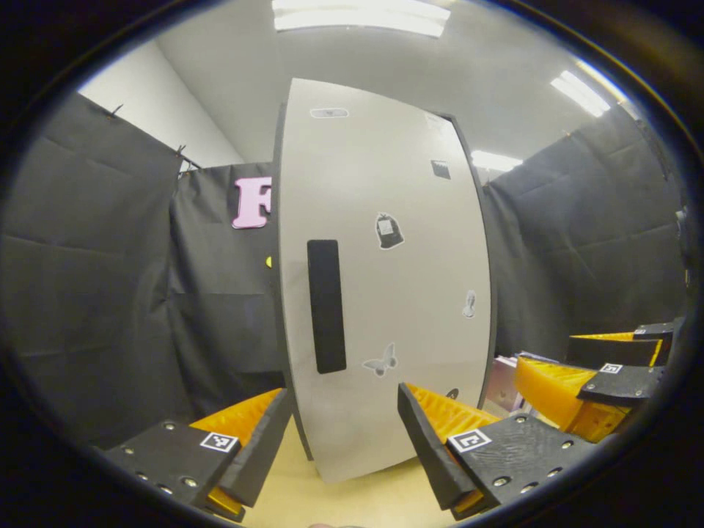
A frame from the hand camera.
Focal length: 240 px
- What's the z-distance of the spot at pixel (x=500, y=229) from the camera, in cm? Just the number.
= 111.2
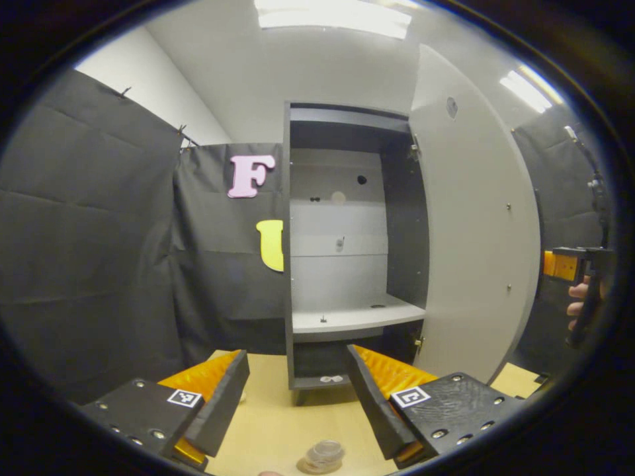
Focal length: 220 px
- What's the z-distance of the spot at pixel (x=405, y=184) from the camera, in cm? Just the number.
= 64.5
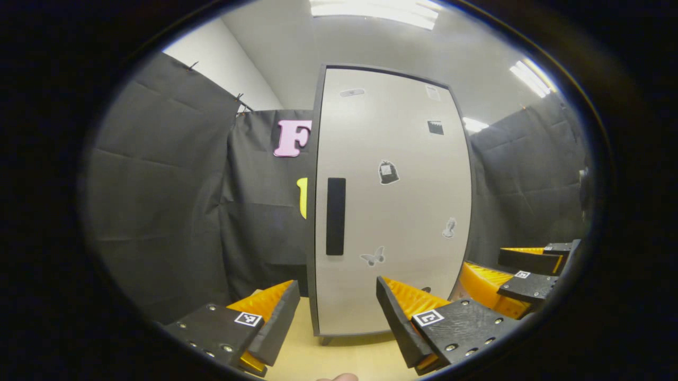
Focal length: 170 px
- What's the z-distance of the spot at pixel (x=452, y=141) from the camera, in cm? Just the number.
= 33.8
